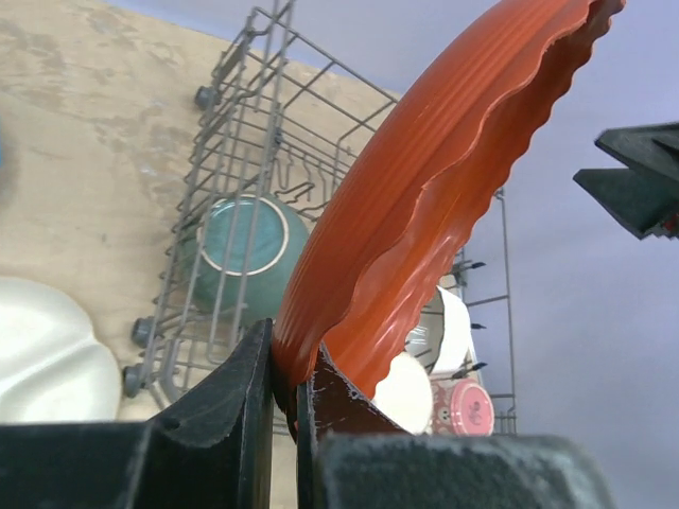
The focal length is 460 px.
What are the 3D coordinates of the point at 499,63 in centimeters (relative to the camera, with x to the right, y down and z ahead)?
(3.1, -3.7, 9.0)

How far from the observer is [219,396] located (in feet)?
0.279

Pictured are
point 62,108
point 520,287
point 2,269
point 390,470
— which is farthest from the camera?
point 520,287

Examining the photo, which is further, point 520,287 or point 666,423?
point 520,287

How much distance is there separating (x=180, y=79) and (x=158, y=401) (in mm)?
437

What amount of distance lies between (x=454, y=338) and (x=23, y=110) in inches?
23.08

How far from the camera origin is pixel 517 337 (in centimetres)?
87.0

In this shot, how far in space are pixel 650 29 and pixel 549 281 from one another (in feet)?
1.363

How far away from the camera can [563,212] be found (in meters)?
0.808

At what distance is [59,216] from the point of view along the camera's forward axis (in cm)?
48.1

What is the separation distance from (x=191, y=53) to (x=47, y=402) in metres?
0.501

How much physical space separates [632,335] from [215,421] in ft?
2.665

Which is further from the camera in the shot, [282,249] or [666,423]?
[666,423]

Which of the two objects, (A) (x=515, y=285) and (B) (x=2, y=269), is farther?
(A) (x=515, y=285)

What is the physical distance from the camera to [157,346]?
49.4 cm

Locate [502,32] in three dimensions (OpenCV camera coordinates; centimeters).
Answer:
(3.2, -4.4, 9.2)

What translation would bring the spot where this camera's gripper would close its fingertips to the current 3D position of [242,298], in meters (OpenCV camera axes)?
(-0.079, 0.018, 0.296)

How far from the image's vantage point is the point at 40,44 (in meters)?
0.520

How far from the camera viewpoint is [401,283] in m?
0.200

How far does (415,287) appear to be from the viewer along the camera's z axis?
20.7 centimetres

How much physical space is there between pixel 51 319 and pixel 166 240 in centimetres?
15.7

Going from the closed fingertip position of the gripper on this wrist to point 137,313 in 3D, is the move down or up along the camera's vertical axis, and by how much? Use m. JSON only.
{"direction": "down", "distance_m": 0.042}

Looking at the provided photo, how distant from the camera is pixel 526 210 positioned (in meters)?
0.859

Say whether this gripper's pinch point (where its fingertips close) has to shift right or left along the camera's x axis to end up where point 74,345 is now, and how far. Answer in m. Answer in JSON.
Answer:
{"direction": "left", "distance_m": 0.255}

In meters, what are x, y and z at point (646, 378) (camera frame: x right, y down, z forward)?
(0.463, 0.187, 0.712)

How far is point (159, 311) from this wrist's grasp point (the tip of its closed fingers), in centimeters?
39.5

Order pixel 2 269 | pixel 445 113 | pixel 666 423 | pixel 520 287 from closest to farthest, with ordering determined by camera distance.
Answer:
pixel 445 113
pixel 2 269
pixel 666 423
pixel 520 287
